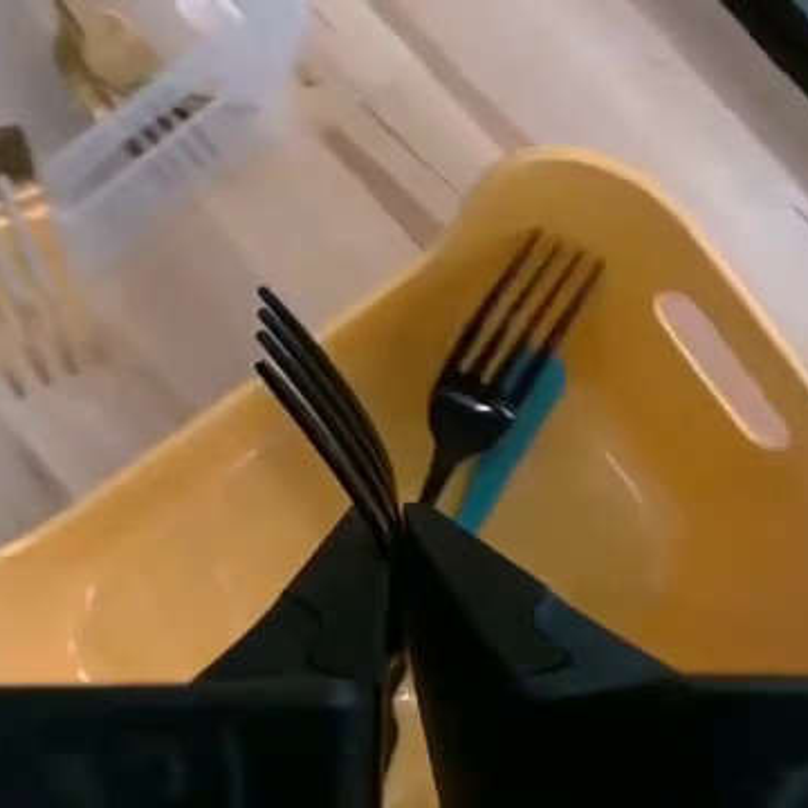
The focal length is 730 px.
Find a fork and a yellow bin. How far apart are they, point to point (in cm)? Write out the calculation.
Fork: at (485, 382), depth: about 20.7 cm
Yellow bin: at (701, 512), depth: about 20.0 cm
Difference across the image: about 6.8 cm
Depth difference = 20.7 - 20.0 = 0.7 cm
Total distance = sqrt(difference across the image^2 + depth difference^2) = sqrt(6.8^2 + 0.7^2) = 6.8 cm
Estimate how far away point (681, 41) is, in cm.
24.9
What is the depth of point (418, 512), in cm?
10.0
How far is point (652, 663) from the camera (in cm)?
6.1
